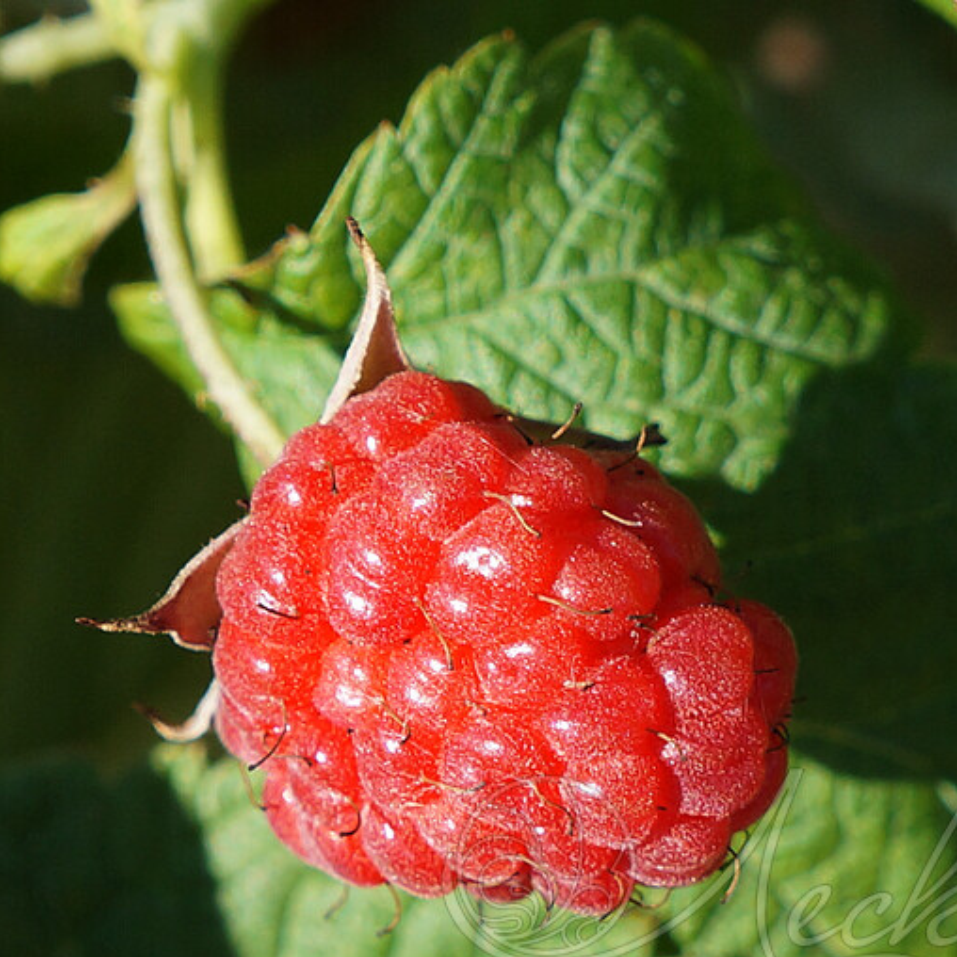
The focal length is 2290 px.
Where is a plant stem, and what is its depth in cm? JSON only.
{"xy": [183, 274], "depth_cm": 9.5}
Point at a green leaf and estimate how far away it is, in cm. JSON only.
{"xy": [579, 251], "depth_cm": 9.3}
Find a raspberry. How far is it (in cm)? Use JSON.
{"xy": [479, 648], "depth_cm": 7.7}
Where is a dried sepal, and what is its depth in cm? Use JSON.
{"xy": [368, 336], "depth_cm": 8.2}
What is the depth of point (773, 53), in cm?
12.7
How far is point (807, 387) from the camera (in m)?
0.092
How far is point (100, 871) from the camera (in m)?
0.101
